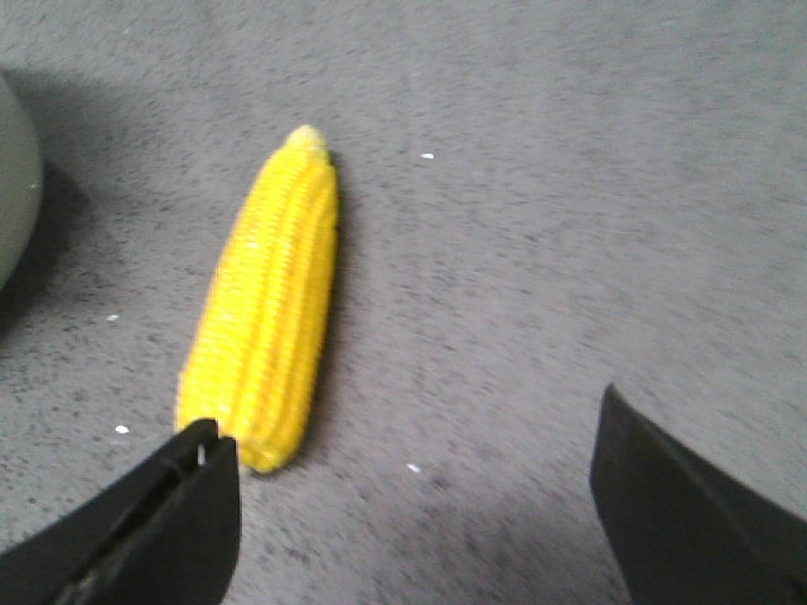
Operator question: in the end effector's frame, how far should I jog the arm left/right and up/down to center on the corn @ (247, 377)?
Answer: Left by 2.4 inches / down by 1.7 inches
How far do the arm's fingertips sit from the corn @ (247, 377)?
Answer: About 5.2 inches
